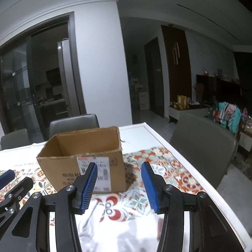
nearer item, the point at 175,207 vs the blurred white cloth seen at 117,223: point at 175,207
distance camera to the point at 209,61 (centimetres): 231
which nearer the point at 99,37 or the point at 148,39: point at 99,37
